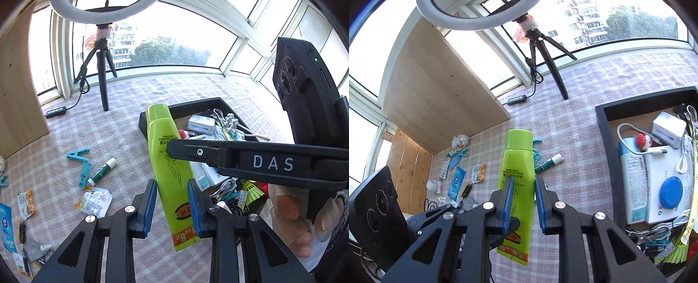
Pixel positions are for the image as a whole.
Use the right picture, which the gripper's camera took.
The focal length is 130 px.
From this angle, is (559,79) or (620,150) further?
(559,79)

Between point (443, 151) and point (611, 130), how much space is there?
65.8 centimetres

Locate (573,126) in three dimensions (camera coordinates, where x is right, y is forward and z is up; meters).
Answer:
(0.107, 0.277, 0.044)

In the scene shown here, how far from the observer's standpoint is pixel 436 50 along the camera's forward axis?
214mm

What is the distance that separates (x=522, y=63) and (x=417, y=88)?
33.8 cm

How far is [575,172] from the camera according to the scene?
238 millimetres

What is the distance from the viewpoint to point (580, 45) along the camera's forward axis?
0.312 meters

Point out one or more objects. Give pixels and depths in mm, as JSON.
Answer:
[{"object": "pale wooden board", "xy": [440, 81], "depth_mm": 284}]

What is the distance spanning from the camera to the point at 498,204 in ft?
0.265

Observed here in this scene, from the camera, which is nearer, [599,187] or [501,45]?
[599,187]

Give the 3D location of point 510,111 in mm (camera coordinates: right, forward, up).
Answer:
(-40, 402, 106)

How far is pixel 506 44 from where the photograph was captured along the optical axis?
0.285 meters

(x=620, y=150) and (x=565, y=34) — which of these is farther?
(x=565, y=34)

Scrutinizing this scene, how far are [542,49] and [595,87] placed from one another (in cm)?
15.8

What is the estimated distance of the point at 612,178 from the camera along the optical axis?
17.3cm

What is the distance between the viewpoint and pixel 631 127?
7.89 inches

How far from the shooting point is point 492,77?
1.411ft

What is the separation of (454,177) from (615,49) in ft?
2.302
